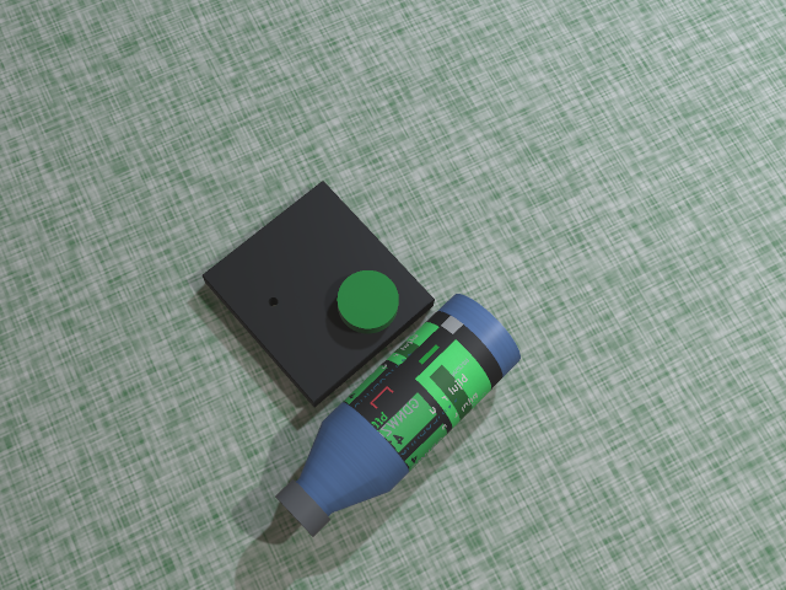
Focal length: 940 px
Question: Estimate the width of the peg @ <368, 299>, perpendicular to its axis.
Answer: Around 36 mm.

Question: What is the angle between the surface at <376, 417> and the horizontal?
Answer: Around 9°.

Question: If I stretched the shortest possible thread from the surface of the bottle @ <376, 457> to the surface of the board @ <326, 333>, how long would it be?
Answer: Around 10 mm.

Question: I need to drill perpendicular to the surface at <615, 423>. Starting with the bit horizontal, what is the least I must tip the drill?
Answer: Around 90°.

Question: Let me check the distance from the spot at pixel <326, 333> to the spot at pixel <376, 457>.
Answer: Around 90 mm.

